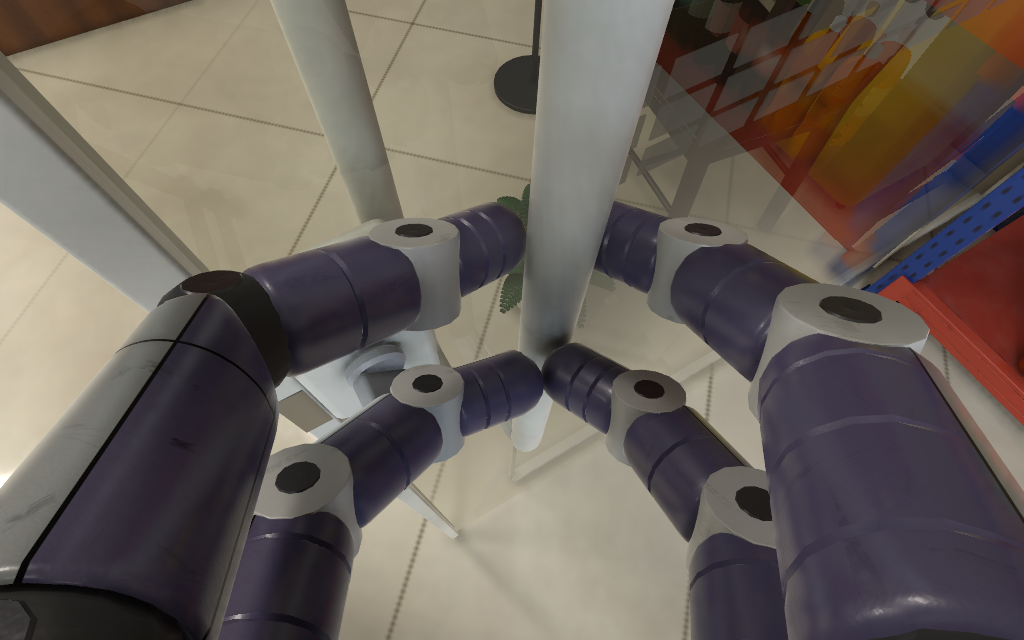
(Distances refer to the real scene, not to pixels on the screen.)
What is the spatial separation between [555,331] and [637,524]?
1172 mm

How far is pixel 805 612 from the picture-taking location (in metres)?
0.06

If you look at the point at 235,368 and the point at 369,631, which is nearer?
the point at 235,368

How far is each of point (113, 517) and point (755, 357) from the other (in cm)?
12.0

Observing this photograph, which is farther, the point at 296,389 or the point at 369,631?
the point at 369,631

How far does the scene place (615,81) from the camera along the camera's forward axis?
0.334 ft

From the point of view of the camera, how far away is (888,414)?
0.08m

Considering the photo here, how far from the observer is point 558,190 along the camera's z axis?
0.435 ft

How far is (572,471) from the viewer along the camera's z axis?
1.29m

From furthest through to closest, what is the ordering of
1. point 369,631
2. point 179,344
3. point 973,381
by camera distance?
point 973,381, point 369,631, point 179,344

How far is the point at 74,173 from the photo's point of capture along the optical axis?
11.9 cm

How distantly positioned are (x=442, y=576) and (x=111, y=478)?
4.119 ft

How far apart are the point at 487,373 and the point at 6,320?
6.072 feet

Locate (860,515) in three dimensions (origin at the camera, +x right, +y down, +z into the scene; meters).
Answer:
(0.044, 0.024, 0.066)

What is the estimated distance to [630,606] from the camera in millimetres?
1165

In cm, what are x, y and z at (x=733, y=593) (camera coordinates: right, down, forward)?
(5.0, 6.2, 11.9)

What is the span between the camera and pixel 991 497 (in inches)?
2.58

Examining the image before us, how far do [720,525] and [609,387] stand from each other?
65 millimetres

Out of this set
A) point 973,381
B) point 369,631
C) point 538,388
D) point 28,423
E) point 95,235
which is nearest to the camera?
point 95,235

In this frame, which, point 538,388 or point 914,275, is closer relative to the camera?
point 538,388

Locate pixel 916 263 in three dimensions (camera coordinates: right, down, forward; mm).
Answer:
(1025, -143, 1332)

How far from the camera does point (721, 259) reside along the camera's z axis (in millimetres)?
138
